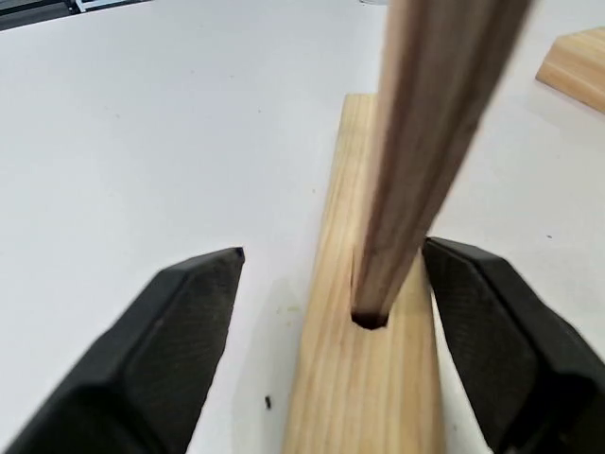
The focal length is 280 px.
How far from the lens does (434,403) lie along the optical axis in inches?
3.09

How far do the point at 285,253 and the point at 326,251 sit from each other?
32 millimetres

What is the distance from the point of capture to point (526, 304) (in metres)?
0.06

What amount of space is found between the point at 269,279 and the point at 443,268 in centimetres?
6.9

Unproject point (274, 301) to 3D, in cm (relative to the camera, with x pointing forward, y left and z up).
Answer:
(11.6, 1.8, -2.4)

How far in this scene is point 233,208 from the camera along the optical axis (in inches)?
5.62

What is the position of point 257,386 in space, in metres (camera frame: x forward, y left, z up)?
(0.099, 0.022, -0.050)

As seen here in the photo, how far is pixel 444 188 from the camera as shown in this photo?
1.98 inches

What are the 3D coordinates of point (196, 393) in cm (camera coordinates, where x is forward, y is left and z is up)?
(6.9, 3.0, -3.7)

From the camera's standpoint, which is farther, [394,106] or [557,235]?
[557,235]

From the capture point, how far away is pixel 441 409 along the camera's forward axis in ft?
0.26

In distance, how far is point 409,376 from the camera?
79 mm

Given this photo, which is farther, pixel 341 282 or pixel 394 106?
pixel 341 282

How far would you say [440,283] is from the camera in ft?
0.29

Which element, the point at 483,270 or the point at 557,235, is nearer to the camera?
the point at 483,270

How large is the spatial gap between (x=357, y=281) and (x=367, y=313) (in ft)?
0.04

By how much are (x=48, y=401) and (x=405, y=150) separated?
70mm

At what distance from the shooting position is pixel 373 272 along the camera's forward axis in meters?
0.07

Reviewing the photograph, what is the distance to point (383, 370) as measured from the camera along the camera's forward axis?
7.9cm

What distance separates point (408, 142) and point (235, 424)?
98mm

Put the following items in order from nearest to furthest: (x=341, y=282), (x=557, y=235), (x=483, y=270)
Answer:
1. (x=483, y=270)
2. (x=341, y=282)
3. (x=557, y=235)

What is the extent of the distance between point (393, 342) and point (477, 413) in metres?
0.03

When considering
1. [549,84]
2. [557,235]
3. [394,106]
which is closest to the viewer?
[394,106]
